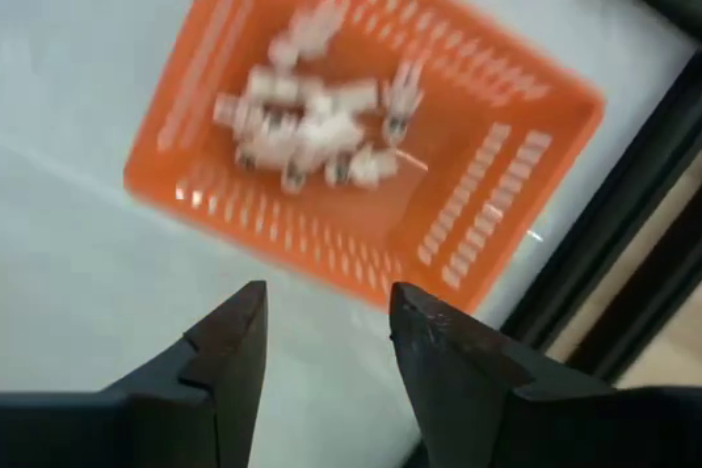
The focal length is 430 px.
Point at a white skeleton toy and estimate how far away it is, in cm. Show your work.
Location: (402, 92)
Edges: (401, 141), (404, 62)
Apparent size = sqrt((404 - 401)^2 + (141 - 62)^2) = 79 px
True size ≈ 3.5 cm
Depth = focal length * true size / apparent size = 430 * 3.5 / 79 = 19.1 cm
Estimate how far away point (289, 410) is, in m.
0.261
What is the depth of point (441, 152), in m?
0.214
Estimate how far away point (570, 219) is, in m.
0.236
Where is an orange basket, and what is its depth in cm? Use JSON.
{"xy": [428, 231], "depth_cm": 22.2}
